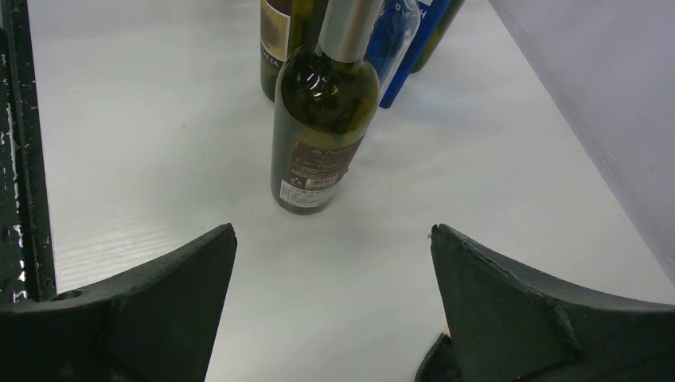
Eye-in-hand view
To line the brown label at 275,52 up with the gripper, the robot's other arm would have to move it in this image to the right.
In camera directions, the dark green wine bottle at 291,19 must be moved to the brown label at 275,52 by 2.3cm left, 1.3cm down and 4.3cm forward.
